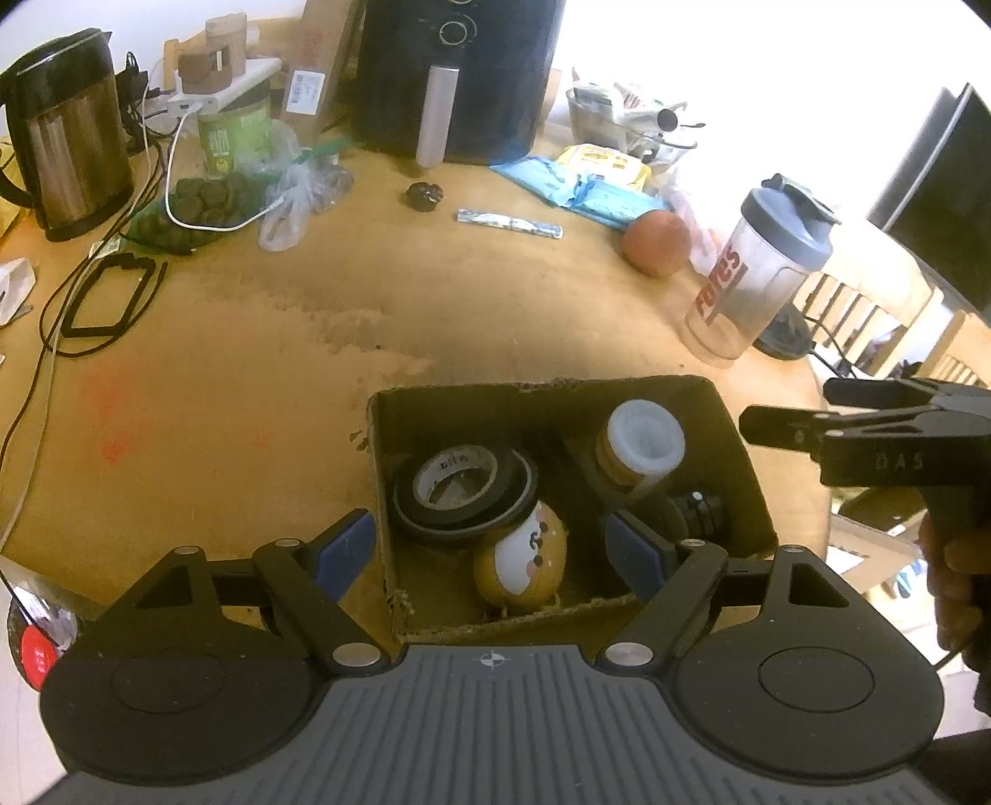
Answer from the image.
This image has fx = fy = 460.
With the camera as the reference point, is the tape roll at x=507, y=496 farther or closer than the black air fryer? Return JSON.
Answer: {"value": "closer"}
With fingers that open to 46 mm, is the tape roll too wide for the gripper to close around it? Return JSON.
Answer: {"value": true}
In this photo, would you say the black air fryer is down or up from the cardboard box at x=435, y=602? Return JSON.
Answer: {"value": "up"}
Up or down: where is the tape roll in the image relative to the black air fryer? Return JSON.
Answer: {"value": "down"}
